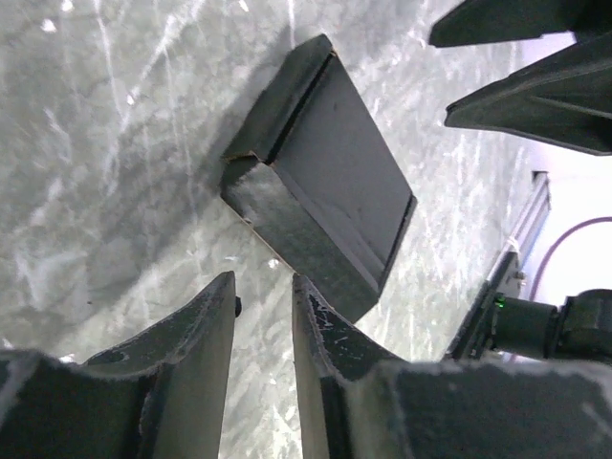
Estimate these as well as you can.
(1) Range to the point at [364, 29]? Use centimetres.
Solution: Roughly 27.5cm from the viewpoint.
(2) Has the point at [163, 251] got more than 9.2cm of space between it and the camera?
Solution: yes
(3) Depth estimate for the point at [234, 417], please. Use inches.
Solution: The camera is 8.5in from the point at [234, 417].
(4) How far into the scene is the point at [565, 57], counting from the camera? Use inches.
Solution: Estimated at 6.9in.
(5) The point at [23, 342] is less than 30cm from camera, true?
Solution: yes
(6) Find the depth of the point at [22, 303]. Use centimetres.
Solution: Roughly 13.7cm.
